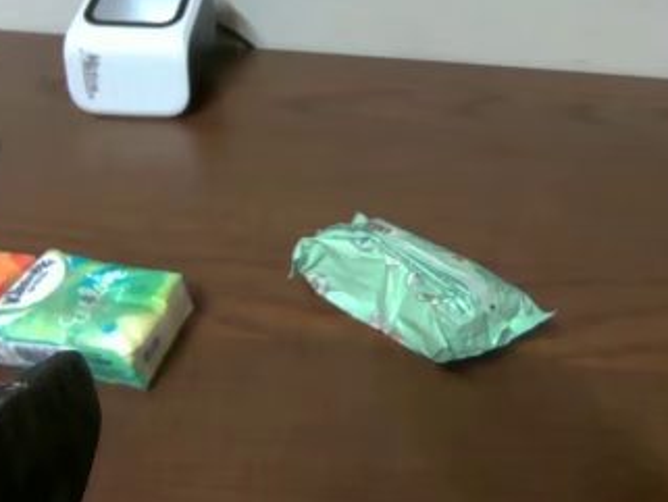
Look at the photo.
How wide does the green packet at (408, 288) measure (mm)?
48 mm
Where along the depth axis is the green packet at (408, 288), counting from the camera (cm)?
30.7 cm
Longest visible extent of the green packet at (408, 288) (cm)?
10.8 cm
